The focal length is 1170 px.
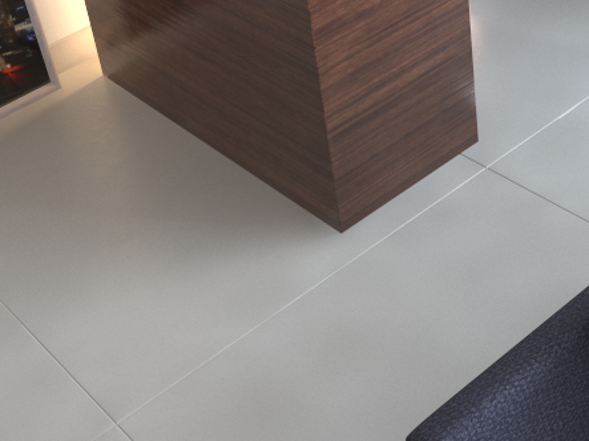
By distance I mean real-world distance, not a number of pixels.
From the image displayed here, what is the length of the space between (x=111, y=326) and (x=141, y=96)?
0.86 m

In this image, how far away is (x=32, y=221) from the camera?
9.52ft

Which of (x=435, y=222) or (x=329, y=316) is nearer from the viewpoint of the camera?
(x=329, y=316)

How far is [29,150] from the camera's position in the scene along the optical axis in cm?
314

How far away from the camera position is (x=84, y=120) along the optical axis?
3.21 metres

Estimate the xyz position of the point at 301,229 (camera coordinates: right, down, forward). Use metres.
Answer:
(0.01, 0.02, 2.75)

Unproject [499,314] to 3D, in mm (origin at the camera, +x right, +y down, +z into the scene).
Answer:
(414, 184, 2465)

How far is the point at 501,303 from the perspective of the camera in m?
2.49

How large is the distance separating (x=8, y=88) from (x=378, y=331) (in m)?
1.38

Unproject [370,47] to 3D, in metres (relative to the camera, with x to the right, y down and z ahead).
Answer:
(0.16, -0.37, 2.51)

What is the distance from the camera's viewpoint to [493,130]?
2.94 m

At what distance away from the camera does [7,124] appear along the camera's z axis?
128 inches

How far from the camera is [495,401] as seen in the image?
4.94 ft

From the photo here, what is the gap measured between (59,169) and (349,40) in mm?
969

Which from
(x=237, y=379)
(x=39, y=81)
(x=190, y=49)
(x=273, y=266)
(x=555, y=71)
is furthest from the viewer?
(x=39, y=81)

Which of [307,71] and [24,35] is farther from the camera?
[24,35]

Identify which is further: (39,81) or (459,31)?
(39,81)

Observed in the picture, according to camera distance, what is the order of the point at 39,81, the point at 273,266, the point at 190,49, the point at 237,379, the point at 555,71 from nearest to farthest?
the point at 237,379, the point at 273,266, the point at 190,49, the point at 555,71, the point at 39,81

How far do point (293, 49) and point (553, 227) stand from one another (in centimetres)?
70

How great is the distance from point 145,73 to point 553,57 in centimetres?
110

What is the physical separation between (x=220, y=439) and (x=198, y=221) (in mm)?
649

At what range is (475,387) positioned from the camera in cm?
153

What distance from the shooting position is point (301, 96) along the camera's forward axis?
254cm
